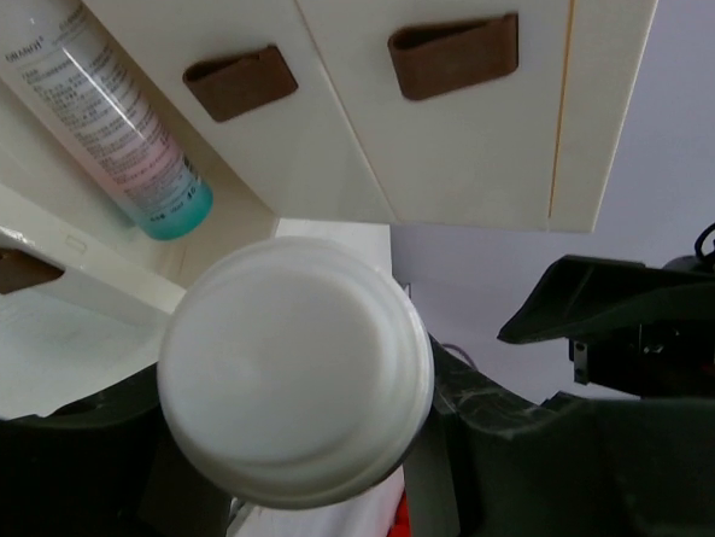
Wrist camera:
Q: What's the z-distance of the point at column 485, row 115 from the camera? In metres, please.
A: 0.170 metres
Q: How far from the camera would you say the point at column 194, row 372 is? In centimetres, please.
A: 7.5 centimetres
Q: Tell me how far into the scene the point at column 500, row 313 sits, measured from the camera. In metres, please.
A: 0.829 metres
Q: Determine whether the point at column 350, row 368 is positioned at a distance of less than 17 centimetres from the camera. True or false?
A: true
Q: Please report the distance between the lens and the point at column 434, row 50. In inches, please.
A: 5.5 inches
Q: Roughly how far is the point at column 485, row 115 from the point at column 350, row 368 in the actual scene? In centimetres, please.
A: 12.7 centimetres
